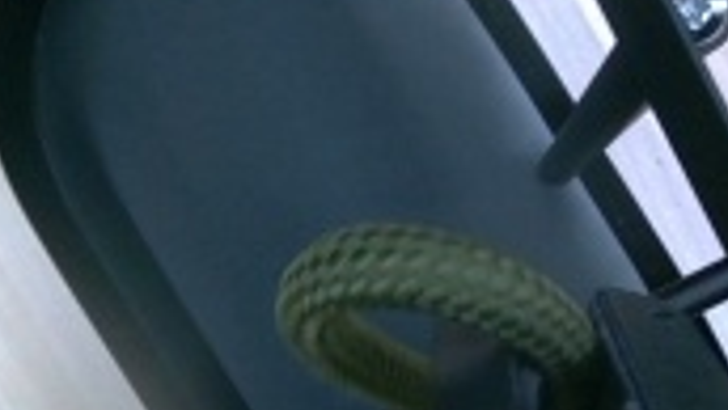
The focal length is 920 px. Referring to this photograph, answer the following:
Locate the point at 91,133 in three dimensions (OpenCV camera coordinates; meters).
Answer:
(-0.086, -0.022, 0.312)

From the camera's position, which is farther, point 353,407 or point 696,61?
point 353,407

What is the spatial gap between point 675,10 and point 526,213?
192 millimetres

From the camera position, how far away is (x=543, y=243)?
293mm

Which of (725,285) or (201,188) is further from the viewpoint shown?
(201,188)

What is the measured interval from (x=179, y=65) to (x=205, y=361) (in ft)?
0.314

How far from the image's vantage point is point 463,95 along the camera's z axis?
11.77 inches

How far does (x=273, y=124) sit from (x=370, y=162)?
0.034 metres

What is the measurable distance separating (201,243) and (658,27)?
21.8 cm

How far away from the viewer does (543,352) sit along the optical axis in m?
0.089

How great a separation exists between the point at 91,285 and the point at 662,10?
0.243 m

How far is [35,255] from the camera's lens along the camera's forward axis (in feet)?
1.023

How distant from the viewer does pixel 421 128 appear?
0.300 m

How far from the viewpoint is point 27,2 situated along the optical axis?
309mm

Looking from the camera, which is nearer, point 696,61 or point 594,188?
point 696,61

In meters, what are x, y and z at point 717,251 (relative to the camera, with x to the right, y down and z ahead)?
(0.115, 0.015, 0.289)

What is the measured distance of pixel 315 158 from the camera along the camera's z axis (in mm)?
304

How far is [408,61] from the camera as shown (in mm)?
302

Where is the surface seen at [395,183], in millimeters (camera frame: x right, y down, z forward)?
(11, -6, 300)

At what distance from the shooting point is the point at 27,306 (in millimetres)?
311

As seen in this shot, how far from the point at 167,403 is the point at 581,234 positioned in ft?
0.477
